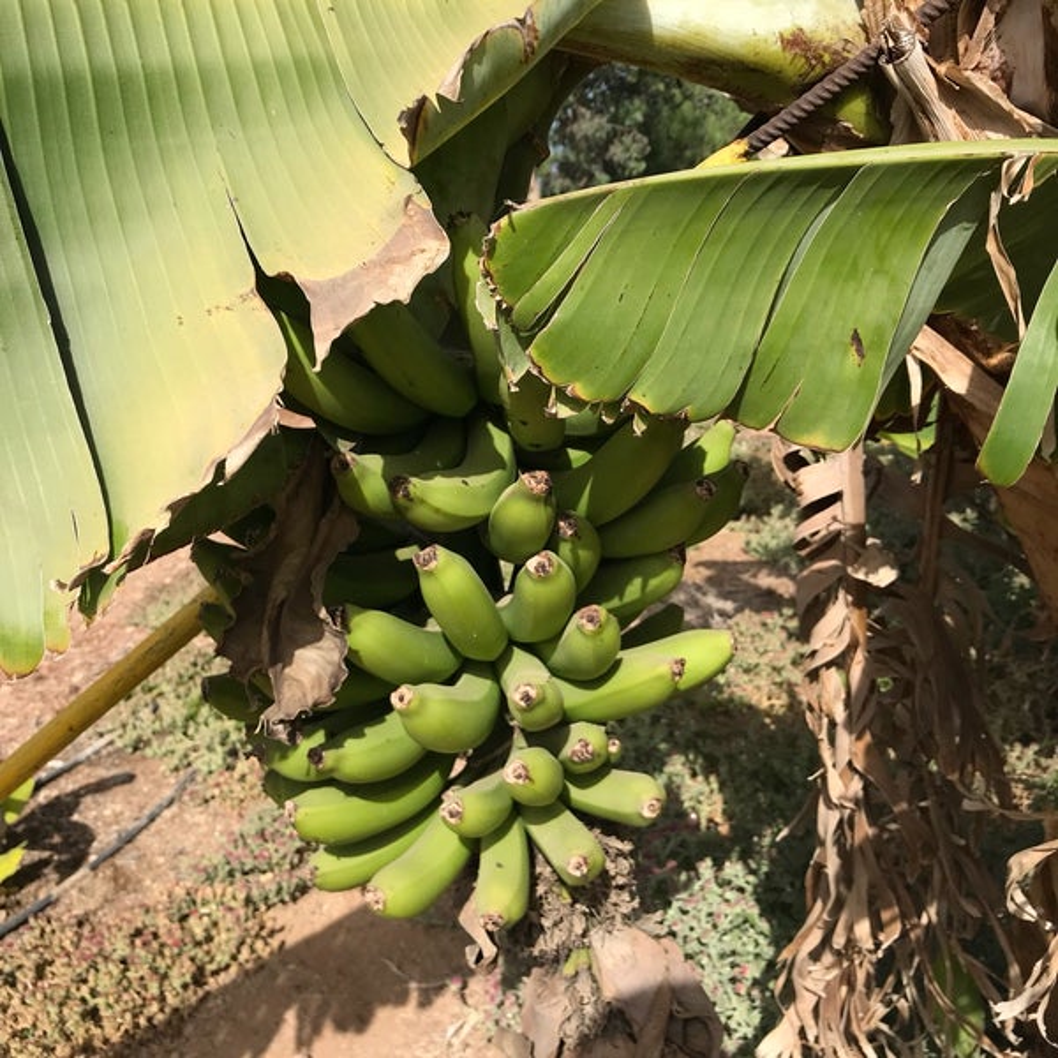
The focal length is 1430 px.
As the crow flies, the banana bunch near <484, 616> to the dried brown leaf near <293, 600> is 144 millimetres.
From the lens, the banana bunch near <484, 616> is about 1093 millimetres away.
In the real scene, the point at <157, 231> and the point at <74, 286> are separated by 64 millimetres, point to point.
The segment joining the point at <475, 71> and the point at <7, 152> has a length of 301 millimetres.
When the point at <7, 152> and the dried brown leaf near <293, 600> are compared by camera distance, the farther is the dried brown leaf near <293, 600>.
The distance between the lens and the point at <74, 286> is 928 millimetres.
Judging by eye, the point at <475, 71> is 918 millimetres from the camera.
